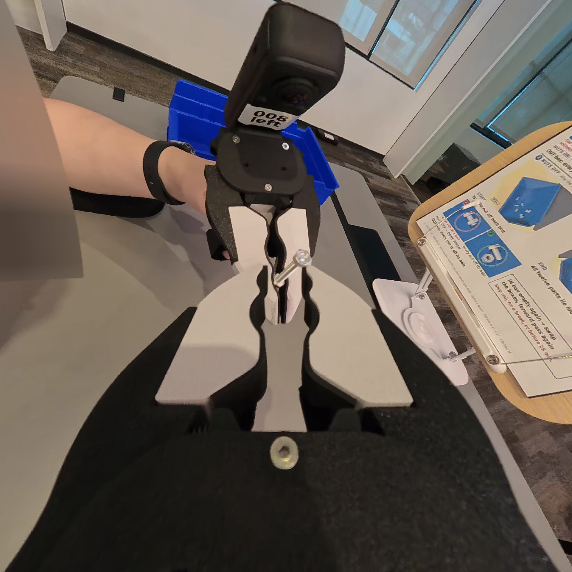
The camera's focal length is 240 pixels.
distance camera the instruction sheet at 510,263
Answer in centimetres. about 31.8 cm
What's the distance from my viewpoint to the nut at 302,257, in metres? about 0.146 m
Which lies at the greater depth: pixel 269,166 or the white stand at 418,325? the white stand at 418,325
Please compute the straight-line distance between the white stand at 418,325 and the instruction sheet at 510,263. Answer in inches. about 7.8 in
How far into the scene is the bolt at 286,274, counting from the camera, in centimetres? about 16.5 cm
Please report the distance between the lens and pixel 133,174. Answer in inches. about 10.7 in
